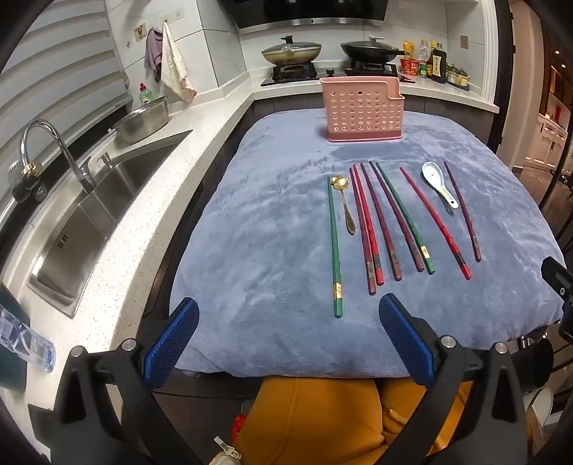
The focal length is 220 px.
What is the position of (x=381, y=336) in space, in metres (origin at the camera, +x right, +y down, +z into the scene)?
(0.097, 0.107, 0.193)

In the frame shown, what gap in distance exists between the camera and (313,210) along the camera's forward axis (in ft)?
1.064

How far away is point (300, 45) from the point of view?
80.4cm

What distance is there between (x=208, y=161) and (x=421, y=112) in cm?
98.2

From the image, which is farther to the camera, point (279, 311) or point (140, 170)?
point (140, 170)

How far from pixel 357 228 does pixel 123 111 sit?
1.207 metres

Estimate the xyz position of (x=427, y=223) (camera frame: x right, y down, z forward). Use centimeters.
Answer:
(20.4, -1.3, 27.5)

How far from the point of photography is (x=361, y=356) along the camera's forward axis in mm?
187

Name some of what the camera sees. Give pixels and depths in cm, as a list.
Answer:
- pink holder (362, 111): 40.9 cm
- gold spoon (344, 204): 32.5 cm
- chopsticks (386, 229): 27.8 cm
- white ceramic spoon (438, 186): 31.2 cm
- blue cloth (251, 250): 29.5 cm

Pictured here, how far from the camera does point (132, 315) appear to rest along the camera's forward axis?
8.48 inches

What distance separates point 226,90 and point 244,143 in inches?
20.82

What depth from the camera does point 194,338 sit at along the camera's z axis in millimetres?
229

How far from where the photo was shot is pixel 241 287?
0.863ft

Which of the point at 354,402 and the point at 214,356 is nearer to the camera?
the point at 354,402

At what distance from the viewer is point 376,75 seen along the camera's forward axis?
32.88 inches

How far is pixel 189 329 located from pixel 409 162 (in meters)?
0.442

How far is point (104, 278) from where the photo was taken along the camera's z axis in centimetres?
23.2

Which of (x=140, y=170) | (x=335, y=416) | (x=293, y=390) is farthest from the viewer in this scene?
(x=140, y=170)
